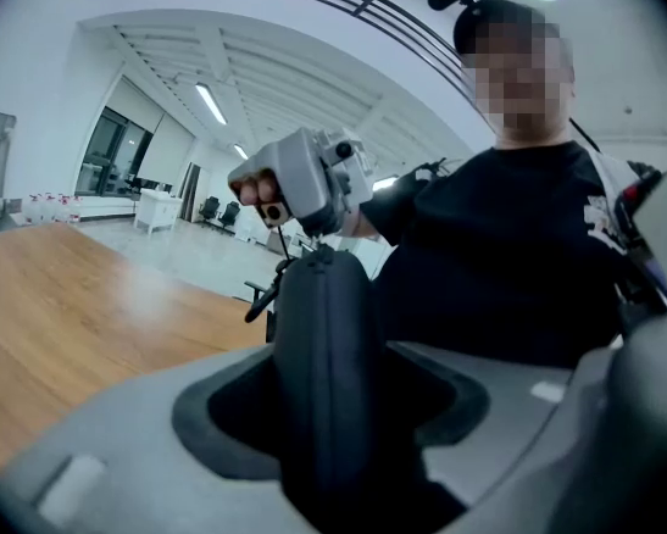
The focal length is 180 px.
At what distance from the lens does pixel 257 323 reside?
0.556m

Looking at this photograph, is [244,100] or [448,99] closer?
[448,99]

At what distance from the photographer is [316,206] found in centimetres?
10.8

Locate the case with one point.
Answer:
(326, 372)

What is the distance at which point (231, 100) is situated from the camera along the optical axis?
1.771 m

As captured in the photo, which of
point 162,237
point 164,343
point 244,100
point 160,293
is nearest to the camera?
point 164,343

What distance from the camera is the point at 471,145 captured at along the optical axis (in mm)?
1143

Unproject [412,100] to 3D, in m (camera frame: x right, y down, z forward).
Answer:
(0.617, -1.249, 1.018)

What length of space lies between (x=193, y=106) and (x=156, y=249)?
2564 millimetres

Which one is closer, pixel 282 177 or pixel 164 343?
pixel 282 177

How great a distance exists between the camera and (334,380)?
75mm

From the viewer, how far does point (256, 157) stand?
12.8cm

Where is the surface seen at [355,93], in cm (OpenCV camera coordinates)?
(22.6, -166.2, 132.8)

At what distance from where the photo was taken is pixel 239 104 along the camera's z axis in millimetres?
1840

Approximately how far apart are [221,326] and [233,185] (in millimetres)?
452

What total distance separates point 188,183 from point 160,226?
1.760m

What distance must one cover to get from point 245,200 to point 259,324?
1.631 feet

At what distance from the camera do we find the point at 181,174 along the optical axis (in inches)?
132.55
